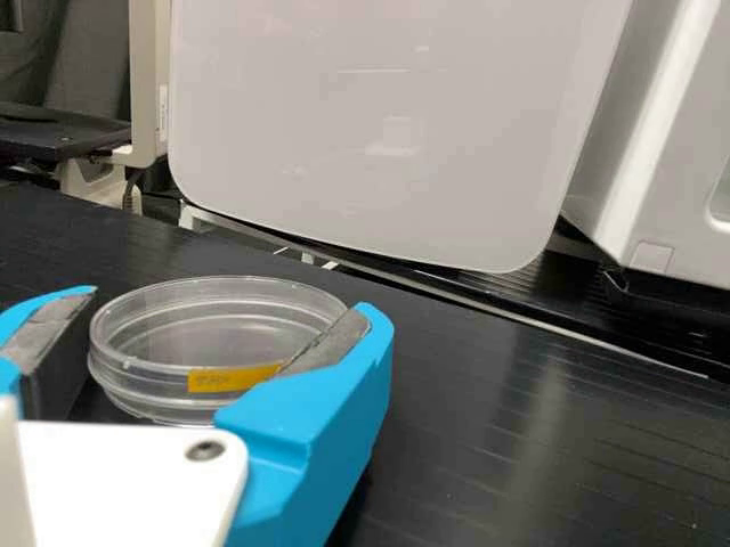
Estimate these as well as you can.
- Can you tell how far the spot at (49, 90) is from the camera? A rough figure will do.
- It's roughly 97 centimetres from the lens.
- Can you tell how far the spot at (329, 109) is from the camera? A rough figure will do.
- It's roughly 33 centimetres from the lens.
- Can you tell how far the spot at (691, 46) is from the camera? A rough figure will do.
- It's roughly 26 centimetres from the lens.
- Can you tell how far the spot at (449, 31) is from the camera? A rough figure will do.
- It's roughly 30 centimetres from the lens.
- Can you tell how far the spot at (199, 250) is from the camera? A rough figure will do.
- It's roughly 32 centimetres from the lens.
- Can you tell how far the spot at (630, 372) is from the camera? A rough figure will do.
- It's roughly 25 centimetres from the lens.
